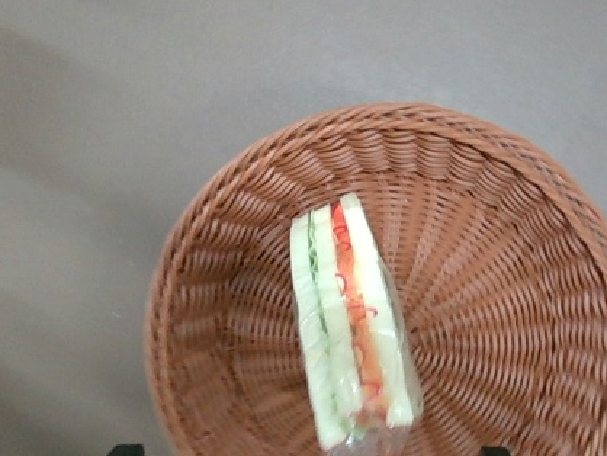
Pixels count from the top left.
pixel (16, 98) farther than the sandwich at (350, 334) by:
0.122 m
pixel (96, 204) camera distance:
0.402 m
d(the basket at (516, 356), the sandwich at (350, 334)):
0.137 m
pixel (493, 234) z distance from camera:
0.351 m
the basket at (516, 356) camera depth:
0.351 m
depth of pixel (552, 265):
0.339 m
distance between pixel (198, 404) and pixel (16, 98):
0.238 m
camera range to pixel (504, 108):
0.358 m
